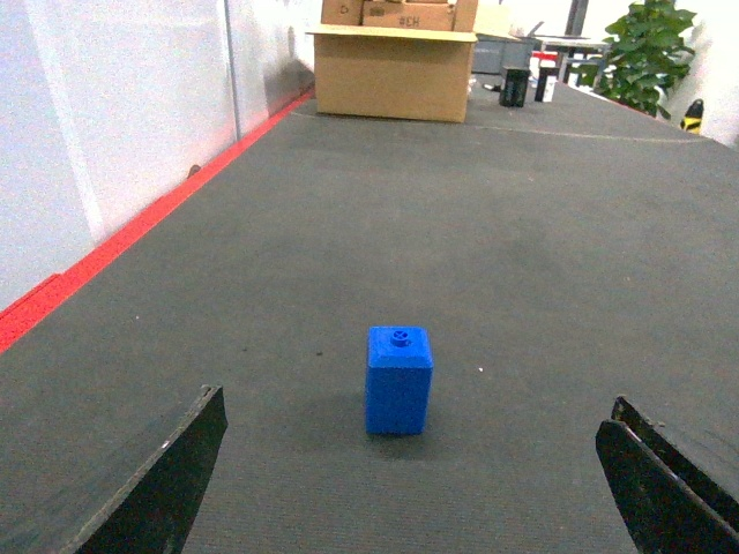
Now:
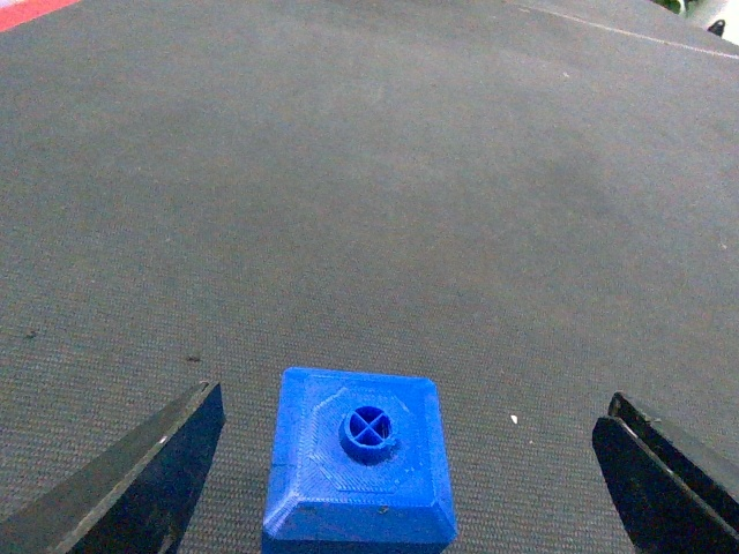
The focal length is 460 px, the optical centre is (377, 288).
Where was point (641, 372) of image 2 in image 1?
[555, 346]
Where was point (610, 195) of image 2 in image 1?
[553, 257]
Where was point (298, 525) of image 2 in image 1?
[381, 362]
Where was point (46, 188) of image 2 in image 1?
[227, 289]
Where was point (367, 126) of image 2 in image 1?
[391, 235]
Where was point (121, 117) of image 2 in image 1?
[250, 248]
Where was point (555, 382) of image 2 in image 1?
[504, 353]
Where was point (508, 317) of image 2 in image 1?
[479, 327]
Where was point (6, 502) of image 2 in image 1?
[260, 404]
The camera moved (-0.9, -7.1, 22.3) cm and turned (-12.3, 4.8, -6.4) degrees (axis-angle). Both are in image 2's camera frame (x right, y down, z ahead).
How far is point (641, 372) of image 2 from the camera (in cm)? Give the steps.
In image 1: (555, 346)
Lens distortion: small
With the camera's turn undone = (555, 346) rotated by (12.3, -4.8, 6.4) degrees = (509, 263)
Shift in x = 509 - 641 = -132 px
Pixels from centre = 509 - 377 = 132 px
Depth = (focal length * move right - pixels from centre * move ahead) / shift = (460 * (-0.9) - 132 * 22.3) / (-132) = (-414 - 2943.6) / (-132) = -3357.6 / (-132) = 25.4 cm
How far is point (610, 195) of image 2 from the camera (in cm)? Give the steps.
In image 1: (553, 257)
Lens distortion: small
With the camera's turn undone = (553, 257) rotated by (12.3, -4.8, 6.4) degrees = (523, 175)
Shift in x = 523 - 610 = -87 px
Pixels from centre = 523 - 377 = 146 px
Depth = (focal length * move right - pixels from centre * move ahead) / shift = (460 * (-0.9) - 146 * 22.3) / (-87) = (-414 - 3255.8) / (-87) = -3669.8 / (-87) = 42.2 cm
